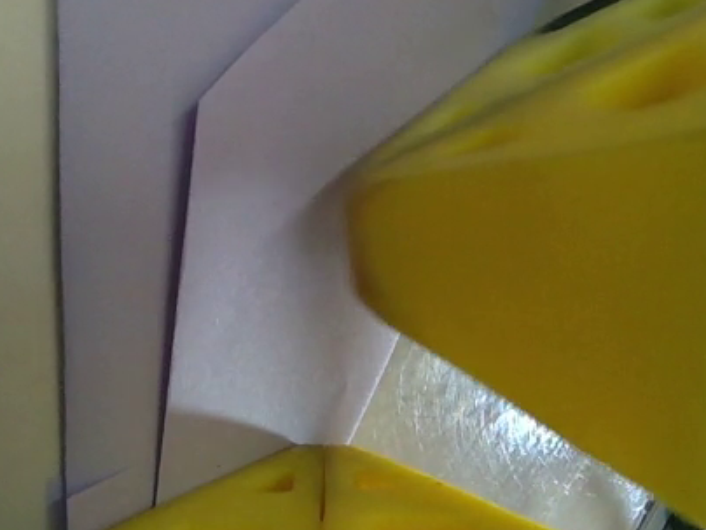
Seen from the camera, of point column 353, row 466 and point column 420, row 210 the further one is point column 353, row 466.
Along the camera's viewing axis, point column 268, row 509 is 3 inches out.
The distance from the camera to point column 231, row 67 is 3 inches.
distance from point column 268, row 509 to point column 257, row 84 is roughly 2 inches
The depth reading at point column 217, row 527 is 3 inches.
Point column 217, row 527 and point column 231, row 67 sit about 2 inches from each other.
